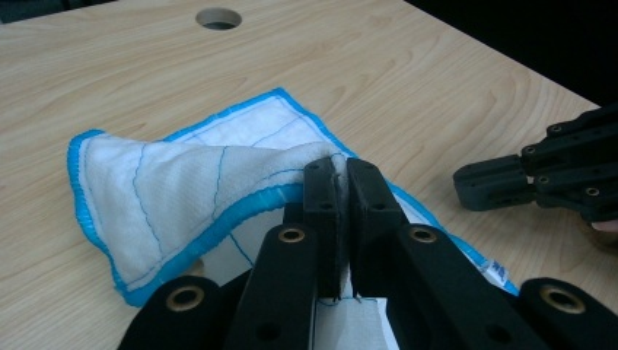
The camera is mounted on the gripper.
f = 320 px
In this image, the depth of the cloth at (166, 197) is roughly 13.4cm.
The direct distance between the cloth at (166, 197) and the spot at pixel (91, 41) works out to 25.4cm.
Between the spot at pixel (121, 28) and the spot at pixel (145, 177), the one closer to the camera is the spot at pixel (145, 177).
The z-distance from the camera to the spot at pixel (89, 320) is 15.8cm.
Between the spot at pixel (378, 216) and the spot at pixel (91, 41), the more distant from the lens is the spot at pixel (91, 41).
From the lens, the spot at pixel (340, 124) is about 26.9cm away.
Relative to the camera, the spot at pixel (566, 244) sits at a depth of 22.5cm.
